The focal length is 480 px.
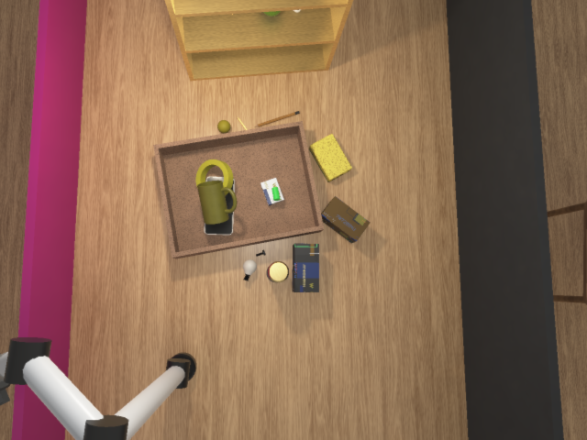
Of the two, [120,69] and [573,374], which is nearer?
[120,69]

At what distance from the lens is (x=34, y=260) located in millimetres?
1050

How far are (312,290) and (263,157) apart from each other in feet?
1.303

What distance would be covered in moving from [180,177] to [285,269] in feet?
1.321

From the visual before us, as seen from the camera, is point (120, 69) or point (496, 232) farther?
point (120, 69)

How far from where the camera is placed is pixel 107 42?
136.5cm

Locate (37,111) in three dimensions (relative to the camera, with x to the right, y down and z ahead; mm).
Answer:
(-576, -244, 1083)

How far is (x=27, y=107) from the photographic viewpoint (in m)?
2.245

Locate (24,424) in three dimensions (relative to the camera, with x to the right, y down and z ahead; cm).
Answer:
(-56.2, 42.8, 100.6)

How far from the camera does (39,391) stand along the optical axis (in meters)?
0.690

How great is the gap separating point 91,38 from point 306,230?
0.817m

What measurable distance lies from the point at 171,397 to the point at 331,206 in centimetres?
65.1

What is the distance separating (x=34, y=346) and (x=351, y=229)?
79.8cm

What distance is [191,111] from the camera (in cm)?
135.9

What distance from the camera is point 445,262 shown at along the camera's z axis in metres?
1.364

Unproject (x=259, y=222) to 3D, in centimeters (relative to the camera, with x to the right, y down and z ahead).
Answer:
(-9.5, 0.6, 133.2)

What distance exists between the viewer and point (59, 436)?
1188mm

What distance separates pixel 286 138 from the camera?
4.491ft

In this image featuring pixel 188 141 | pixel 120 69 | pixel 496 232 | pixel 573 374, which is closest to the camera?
pixel 496 232

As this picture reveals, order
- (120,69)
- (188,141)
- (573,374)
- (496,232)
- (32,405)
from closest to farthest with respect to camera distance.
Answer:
(32,405), (496,232), (188,141), (120,69), (573,374)

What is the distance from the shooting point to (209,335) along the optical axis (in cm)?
128.6

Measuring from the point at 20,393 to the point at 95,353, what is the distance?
10.11 inches
